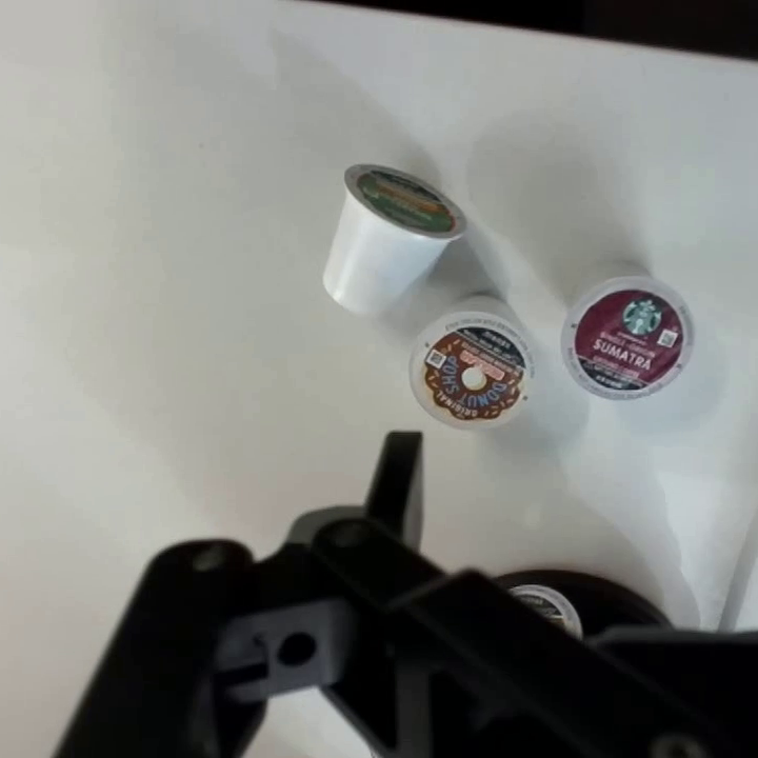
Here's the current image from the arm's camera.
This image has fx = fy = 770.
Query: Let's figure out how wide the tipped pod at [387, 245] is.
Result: 41 millimetres
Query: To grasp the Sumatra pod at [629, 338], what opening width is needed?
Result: 48 millimetres
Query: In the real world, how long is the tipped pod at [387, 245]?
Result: 58 millimetres
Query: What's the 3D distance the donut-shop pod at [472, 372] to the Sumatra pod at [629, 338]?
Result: 61 millimetres
